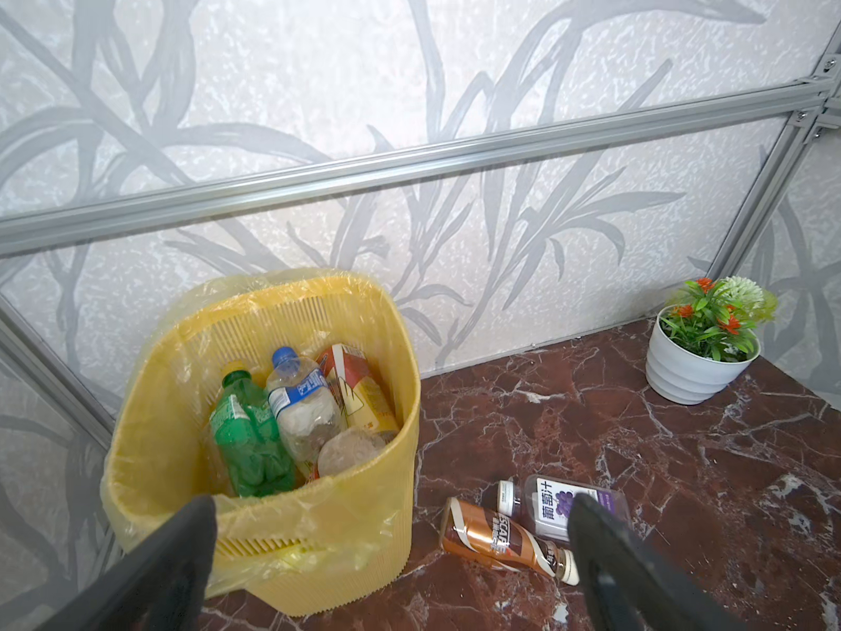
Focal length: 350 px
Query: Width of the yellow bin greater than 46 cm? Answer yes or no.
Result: no
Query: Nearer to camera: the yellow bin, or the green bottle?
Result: yellow bin
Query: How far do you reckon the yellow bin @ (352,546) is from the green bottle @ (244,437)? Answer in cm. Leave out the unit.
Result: 15.2
